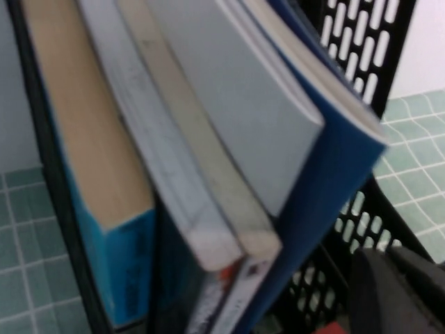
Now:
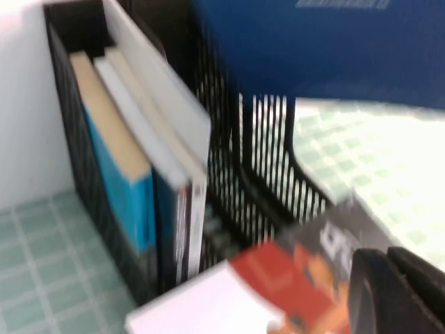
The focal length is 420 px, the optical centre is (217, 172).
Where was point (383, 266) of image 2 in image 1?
on the gripper
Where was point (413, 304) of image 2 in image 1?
on the gripper
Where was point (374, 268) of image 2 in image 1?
on the gripper
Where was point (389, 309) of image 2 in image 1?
on the gripper
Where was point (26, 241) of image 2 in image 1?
out of view
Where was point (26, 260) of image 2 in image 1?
out of view
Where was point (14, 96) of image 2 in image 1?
out of view
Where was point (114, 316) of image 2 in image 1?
out of view
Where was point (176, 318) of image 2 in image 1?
out of view
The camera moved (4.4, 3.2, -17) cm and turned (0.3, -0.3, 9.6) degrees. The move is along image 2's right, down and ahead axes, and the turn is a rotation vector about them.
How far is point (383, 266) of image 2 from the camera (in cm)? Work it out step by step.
In image 1: it moves with the camera, so can't triangulate
Estimated depth ≈ 9.8 cm
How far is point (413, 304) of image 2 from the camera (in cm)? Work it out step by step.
In image 1: it moves with the camera, so can't triangulate
Estimated depth ≈ 8.1 cm
